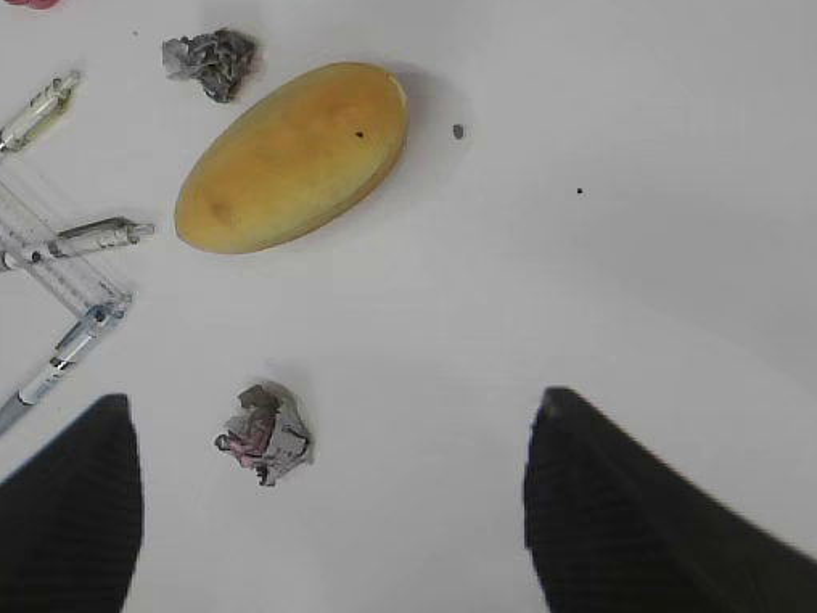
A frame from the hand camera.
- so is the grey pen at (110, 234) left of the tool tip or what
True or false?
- true
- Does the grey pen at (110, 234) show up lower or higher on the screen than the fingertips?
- higher
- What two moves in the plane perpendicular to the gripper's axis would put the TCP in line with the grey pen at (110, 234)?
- left by 0.110 metres and down by 0.094 metres
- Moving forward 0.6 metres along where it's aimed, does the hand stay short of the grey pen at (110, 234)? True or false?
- false
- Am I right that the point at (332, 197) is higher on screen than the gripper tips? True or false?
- true
